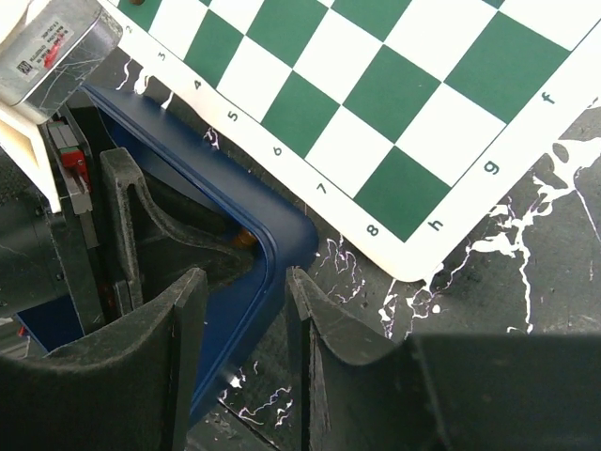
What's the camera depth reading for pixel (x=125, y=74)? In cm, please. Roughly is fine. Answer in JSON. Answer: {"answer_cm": 29}
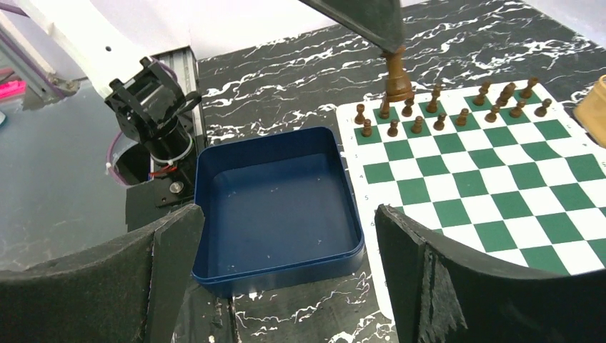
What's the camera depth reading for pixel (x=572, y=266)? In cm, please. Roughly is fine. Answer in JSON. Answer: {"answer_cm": 33}
